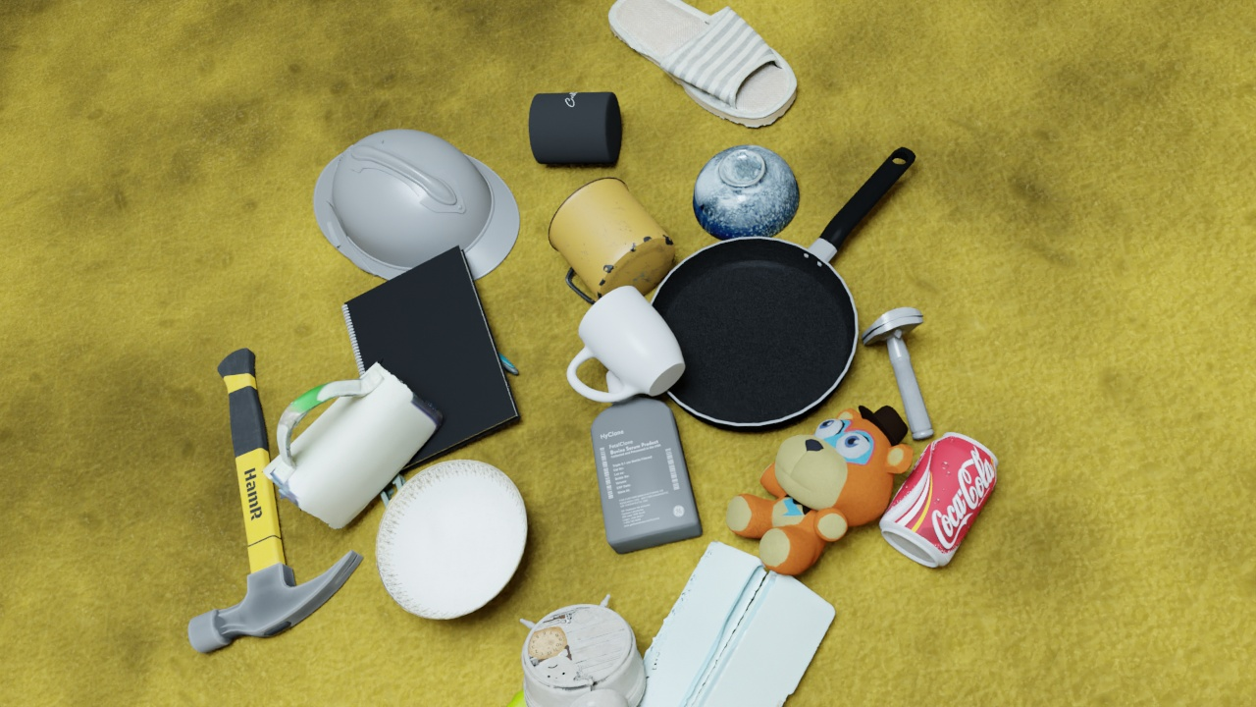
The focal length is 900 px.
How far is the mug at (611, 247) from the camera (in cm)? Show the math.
Endpoints: (566, 198), (647, 293)
Physical size: about 12.9 cm
Apparent size = sqrt((647 - 566)^2 + (293 - 198)^2) = 125 px
Depth = focal length * physical size / apparent size = 900 * 12.9 / 125 = 92.9 cm
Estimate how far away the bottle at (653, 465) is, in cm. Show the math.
Endpoints: (624, 402), (657, 546)
Physical size: about 14.0 cm
Apparent size = sqrt((657 - 624)^2 + (546 - 402)^2) = 148 px
Depth = focal length * physical size / apparent size = 900 * 14.0 / 148 = 85.1 cm
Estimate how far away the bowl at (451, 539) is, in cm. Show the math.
Endpoints: (451, 460), (451, 619)
Physical size: about 14.8 cm
Apparent size = 619 - 460 = 159 px
Depth = focal length * physical size / apparent size = 900 * 14.8 / 159 = 83.8 cm
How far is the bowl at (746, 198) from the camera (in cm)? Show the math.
Endpoints: (692, 193), (799, 194)
Physical size: about 11.3 cm
Apparent size = sqrt((799 - 692)^2 + (194 - 193)^2) = 107 px
Depth = focal length * physical size / apparent size = 900 * 11.3 / 107 = 95.0 cm
